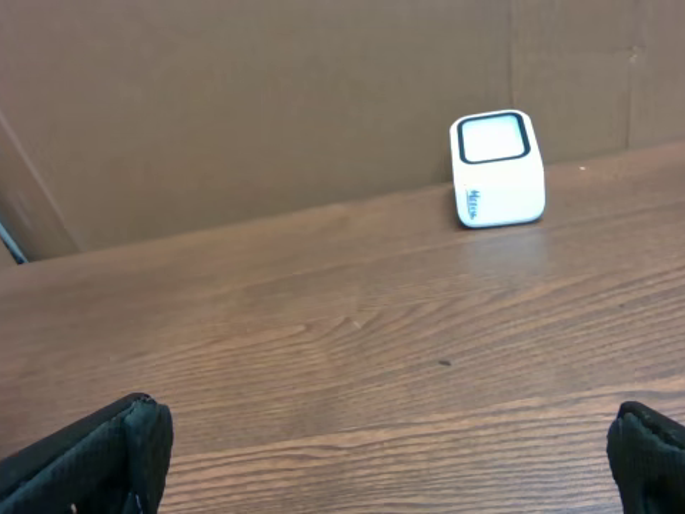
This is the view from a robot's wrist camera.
pixel <408, 212> camera distance (centimetres): 56.5
excess range of pixel <191, 202> relative to pixel <236, 470> (centimetres): 38.9
pixel <358, 119> distance from viewpoint (centimetres): 60.0
viewer distance to pixel <40, 62> (centimetres): 61.6
